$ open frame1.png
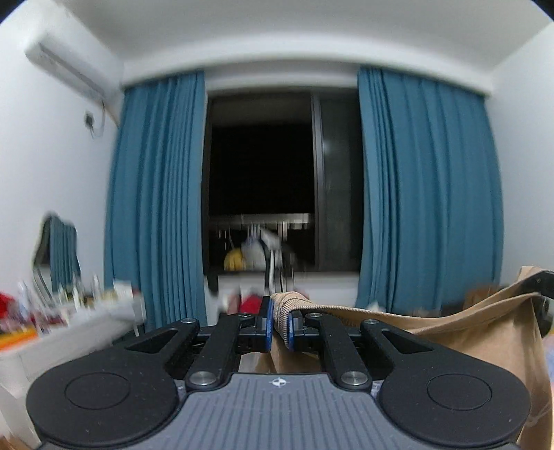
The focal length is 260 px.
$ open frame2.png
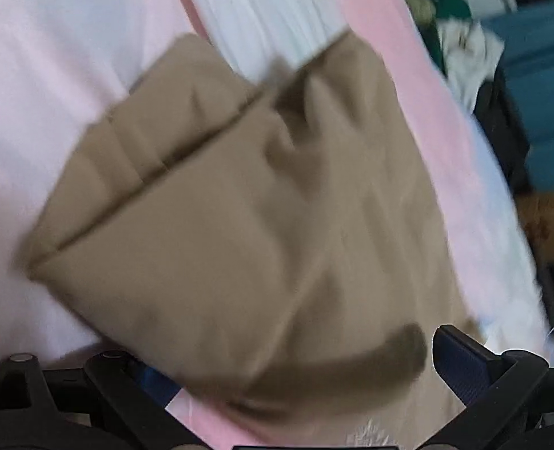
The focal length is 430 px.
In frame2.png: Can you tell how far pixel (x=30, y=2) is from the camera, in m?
0.12 metres.

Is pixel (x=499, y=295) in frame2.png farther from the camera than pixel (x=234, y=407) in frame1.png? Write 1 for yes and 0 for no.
1

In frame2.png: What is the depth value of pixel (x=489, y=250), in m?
0.56 metres.

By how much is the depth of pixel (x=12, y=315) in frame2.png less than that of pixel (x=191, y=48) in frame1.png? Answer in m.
1.33 metres.

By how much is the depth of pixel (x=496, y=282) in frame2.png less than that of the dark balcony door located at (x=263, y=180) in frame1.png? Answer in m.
1.33 metres.

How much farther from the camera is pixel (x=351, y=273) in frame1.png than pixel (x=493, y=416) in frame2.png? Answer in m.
1.62 metres.

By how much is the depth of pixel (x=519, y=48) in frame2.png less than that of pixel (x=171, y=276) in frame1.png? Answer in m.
0.27 metres.

